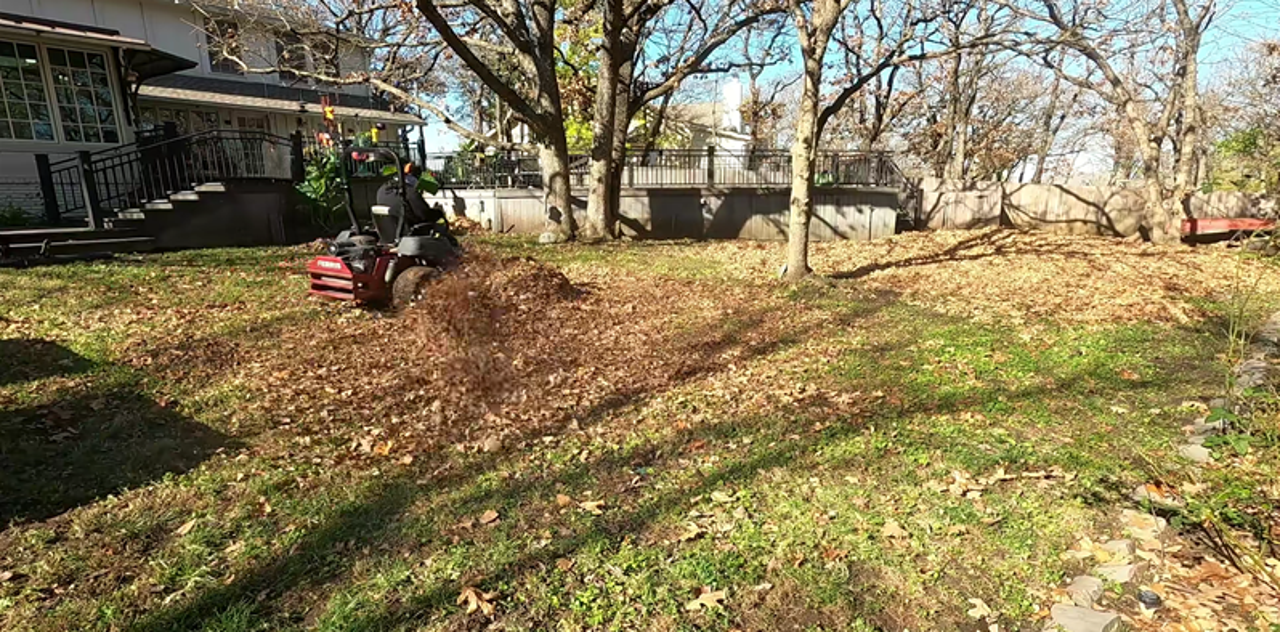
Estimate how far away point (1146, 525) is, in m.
3.47
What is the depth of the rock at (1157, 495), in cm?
370.1
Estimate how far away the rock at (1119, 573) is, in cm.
308.0
